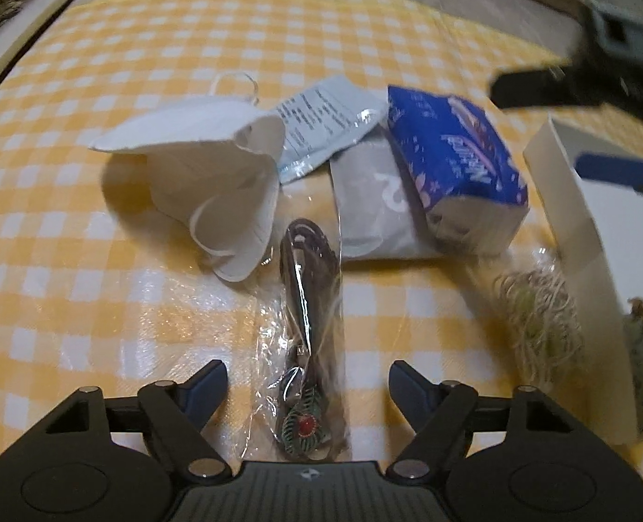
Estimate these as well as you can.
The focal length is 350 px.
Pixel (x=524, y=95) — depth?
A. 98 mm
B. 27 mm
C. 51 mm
A
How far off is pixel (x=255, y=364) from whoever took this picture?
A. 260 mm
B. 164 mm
B
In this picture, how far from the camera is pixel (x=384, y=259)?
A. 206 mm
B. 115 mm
A
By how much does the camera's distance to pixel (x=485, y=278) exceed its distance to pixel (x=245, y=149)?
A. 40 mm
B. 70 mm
B
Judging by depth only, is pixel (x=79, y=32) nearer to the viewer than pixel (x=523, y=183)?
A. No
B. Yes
A
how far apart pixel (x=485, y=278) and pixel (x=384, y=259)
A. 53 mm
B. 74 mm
B
